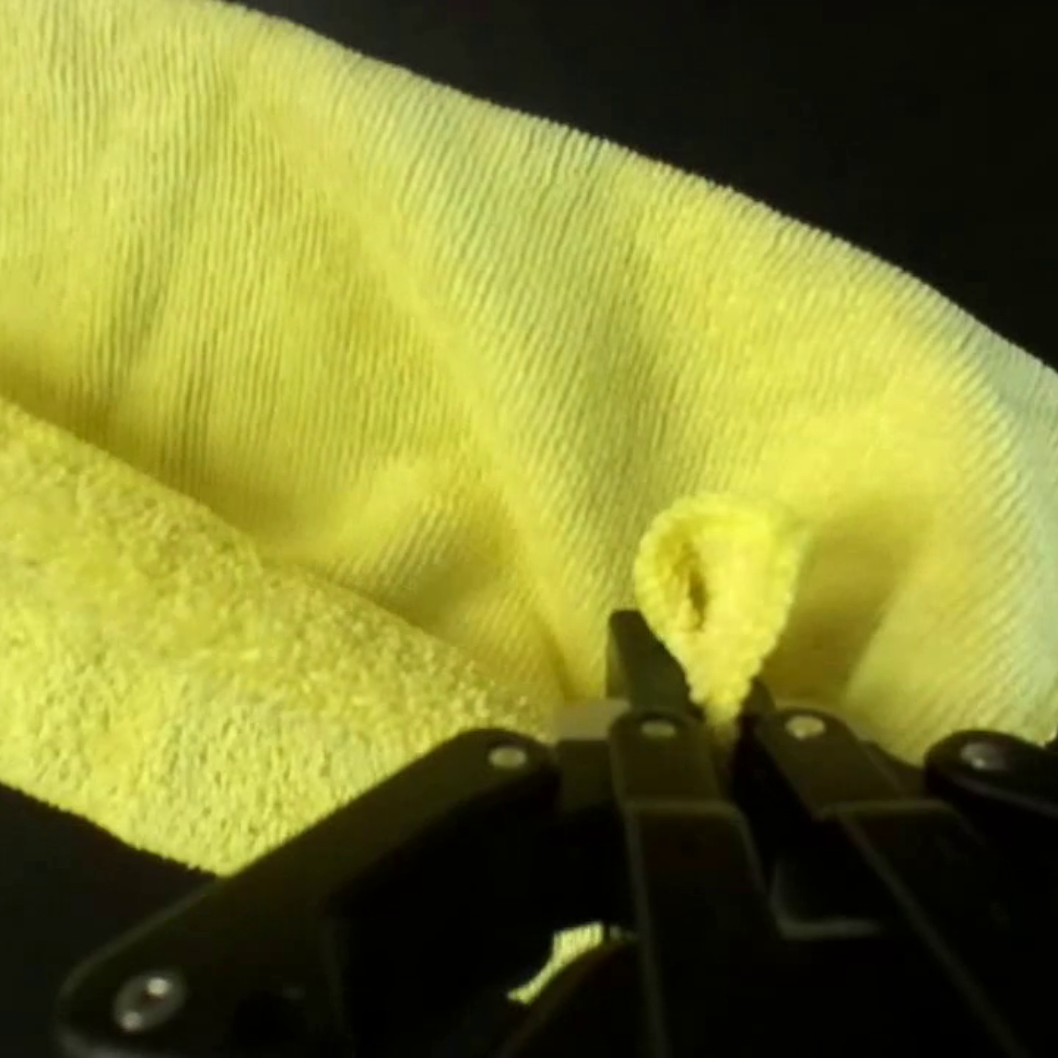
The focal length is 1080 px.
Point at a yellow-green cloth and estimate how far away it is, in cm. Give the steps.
Location: (147, 376)
Endpoints: (141, 844), (425, 82)
Span in the image = sqrt((425 - 141)**2 + (844 - 82)**2) = 813 px
Physical span ~ 13.8 cm
Depth = focal length * physical span / span in the image = 1080 * 13.8 / 813 = 18.3 cm
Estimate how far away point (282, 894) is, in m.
0.097
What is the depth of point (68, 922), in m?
0.228
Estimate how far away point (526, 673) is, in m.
0.183
